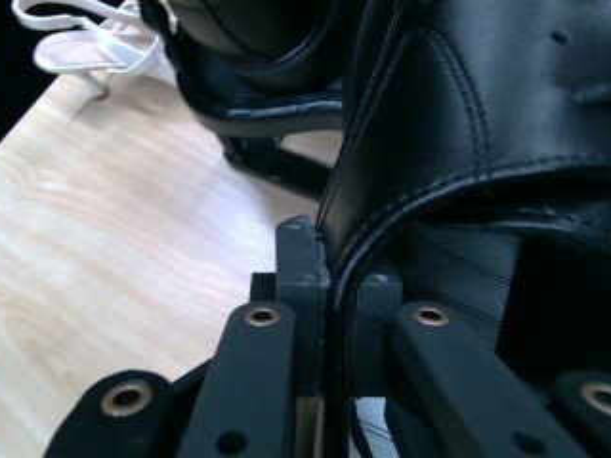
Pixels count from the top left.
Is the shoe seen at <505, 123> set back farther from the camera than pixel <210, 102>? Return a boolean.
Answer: false
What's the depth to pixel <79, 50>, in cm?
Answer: approx. 38.1 centimetres
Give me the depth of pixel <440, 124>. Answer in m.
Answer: approx. 0.079 metres
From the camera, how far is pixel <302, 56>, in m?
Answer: approx. 0.208 metres
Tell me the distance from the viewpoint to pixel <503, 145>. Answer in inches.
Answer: approx. 2.9 inches
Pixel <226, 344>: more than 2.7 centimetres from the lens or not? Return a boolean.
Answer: true
